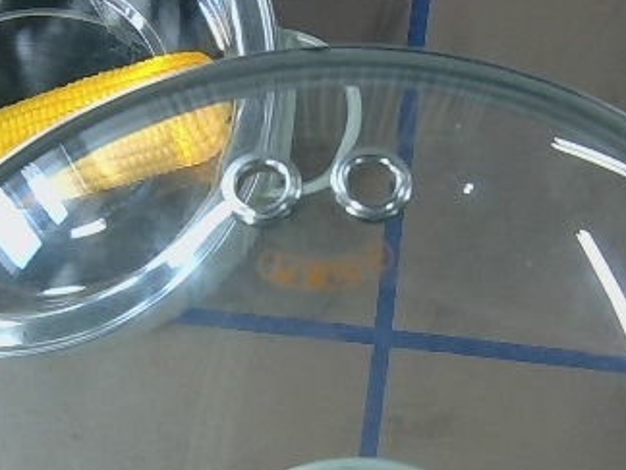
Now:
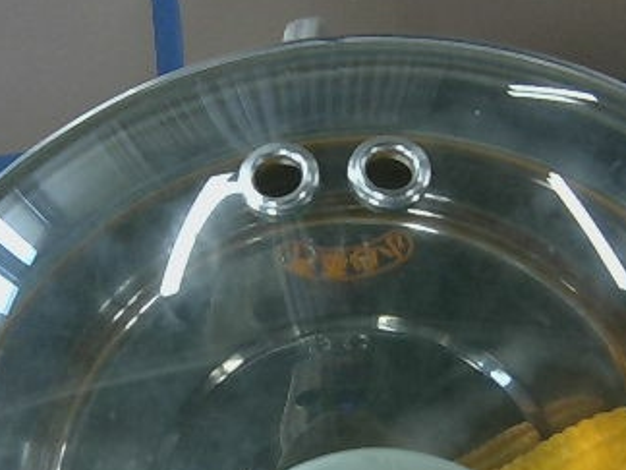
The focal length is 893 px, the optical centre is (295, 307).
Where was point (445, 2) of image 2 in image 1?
out of view
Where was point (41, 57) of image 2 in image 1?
out of view
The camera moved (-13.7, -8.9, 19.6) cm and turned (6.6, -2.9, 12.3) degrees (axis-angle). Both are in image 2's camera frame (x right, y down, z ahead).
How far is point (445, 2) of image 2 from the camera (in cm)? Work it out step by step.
In image 1: out of view, so can't triangulate
Estimated depth ≈ 32.5 cm
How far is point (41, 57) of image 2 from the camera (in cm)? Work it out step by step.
In image 1: out of view, so can't triangulate
Estimated depth ≈ 33.2 cm
